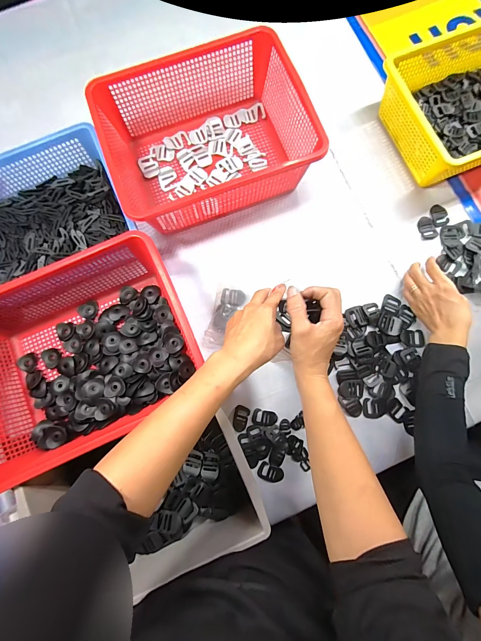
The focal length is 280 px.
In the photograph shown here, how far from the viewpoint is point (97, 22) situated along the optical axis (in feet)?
2.159

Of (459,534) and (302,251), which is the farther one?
(302,251)

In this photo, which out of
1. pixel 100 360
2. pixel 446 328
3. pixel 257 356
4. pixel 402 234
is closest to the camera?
pixel 257 356

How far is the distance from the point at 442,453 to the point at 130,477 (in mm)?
388

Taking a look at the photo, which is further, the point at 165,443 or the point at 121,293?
the point at 121,293

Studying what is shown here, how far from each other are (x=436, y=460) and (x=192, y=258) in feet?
1.618

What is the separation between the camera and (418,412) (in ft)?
1.431

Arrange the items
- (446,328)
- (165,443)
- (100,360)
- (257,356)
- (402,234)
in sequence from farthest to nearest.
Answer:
1. (402,234)
2. (100,360)
3. (446,328)
4. (257,356)
5. (165,443)

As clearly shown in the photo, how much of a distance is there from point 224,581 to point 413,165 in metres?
0.725

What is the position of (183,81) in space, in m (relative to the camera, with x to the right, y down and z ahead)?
(-0.109, -0.460, 0.545)

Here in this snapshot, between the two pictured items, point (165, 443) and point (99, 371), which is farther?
point (99, 371)

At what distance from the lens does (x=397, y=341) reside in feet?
1.656

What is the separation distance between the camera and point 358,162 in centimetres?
57.5

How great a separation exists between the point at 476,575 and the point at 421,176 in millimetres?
603

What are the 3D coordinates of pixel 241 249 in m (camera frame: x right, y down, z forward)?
(0.002, -0.136, 0.545)

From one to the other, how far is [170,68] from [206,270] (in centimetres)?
37.9

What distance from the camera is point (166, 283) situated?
41.2cm

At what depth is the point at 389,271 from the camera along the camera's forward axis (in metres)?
0.529

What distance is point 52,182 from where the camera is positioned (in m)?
0.539

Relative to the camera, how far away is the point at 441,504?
1.187 ft

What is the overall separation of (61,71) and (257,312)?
0.751 meters

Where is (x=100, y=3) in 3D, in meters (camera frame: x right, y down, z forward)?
(-0.327, -0.742, 0.662)

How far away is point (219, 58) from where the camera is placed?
1.753 ft
